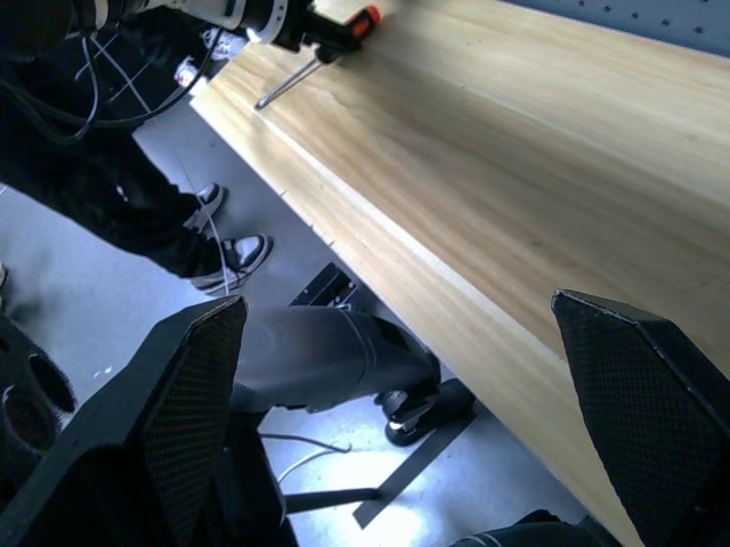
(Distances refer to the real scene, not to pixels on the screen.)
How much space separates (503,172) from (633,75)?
0.12m

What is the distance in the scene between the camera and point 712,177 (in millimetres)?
284

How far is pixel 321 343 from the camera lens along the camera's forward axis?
1.340 feet

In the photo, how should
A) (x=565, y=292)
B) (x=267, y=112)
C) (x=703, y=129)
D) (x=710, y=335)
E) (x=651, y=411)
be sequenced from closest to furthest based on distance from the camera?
(x=651, y=411), (x=565, y=292), (x=710, y=335), (x=703, y=129), (x=267, y=112)

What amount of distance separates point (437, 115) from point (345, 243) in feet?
0.48

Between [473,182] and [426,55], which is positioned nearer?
[473,182]

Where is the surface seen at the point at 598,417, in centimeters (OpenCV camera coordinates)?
(4.5, 2.8, 8.5)

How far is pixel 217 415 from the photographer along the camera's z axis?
8.2cm

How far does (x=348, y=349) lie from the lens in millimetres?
426

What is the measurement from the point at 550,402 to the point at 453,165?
8.09 inches

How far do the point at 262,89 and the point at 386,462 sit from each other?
32.24 inches

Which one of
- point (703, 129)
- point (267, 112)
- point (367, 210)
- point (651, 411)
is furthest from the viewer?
point (267, 112)

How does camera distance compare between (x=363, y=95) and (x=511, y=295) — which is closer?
(x=511, y=295)

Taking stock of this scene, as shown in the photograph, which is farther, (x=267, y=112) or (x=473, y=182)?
(x=267, y=112)

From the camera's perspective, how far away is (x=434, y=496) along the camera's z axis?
0.94m

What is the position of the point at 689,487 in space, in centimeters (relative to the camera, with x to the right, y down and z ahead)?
(4.6, 3.0, 6.2)

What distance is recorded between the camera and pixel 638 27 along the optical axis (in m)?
0.36

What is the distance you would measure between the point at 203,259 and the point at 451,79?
1.11 m

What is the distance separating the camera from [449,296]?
0.34 m

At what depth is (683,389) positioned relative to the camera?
0.06 m

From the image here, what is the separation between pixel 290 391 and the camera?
377 mm

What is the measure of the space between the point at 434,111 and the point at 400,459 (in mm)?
818

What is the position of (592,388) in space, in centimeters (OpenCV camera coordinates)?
(4.5, 2.2, 8.7)
